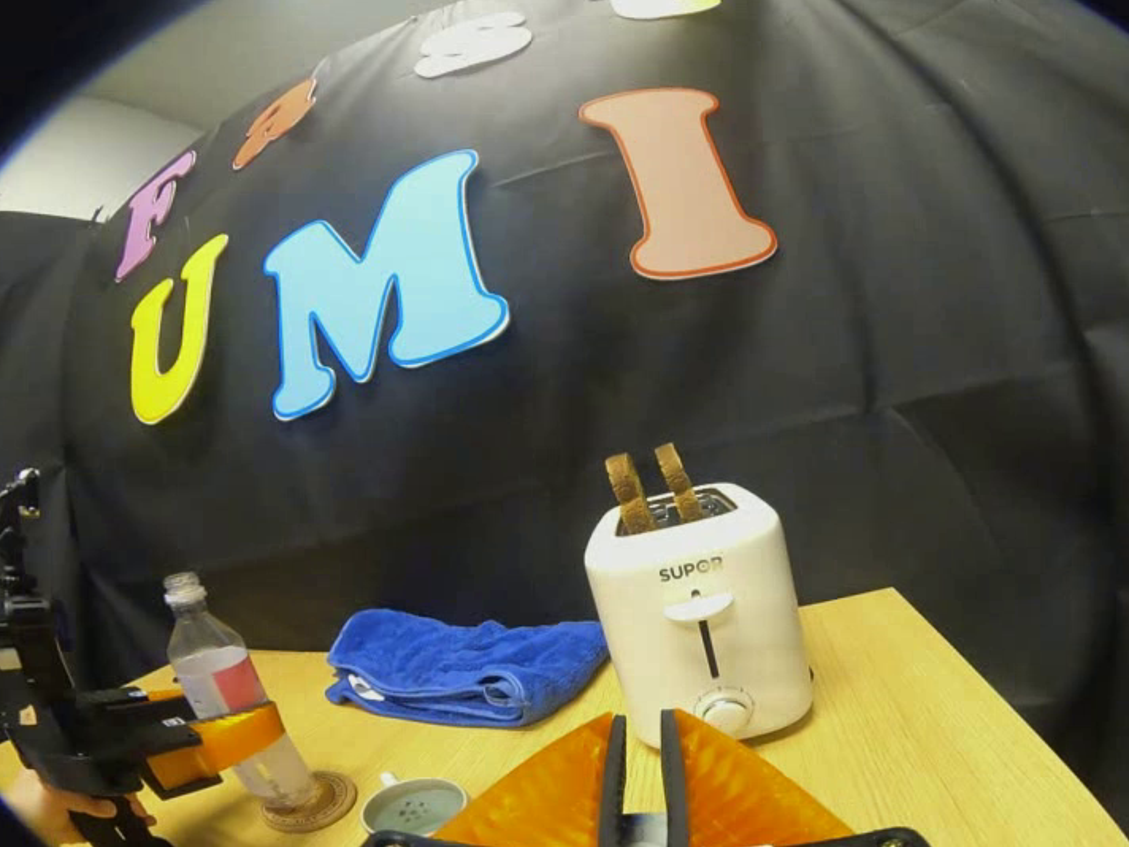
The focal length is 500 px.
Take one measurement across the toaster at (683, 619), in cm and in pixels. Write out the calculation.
True size ≈ 11.4 cm
Edge pixels: (605, 636), (795, 596)
Size in pixels = √((795 − 605)² + (636 − 596)²) = 194 px
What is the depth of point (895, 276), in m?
0.431
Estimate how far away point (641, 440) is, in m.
0.510
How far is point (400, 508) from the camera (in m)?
0.536
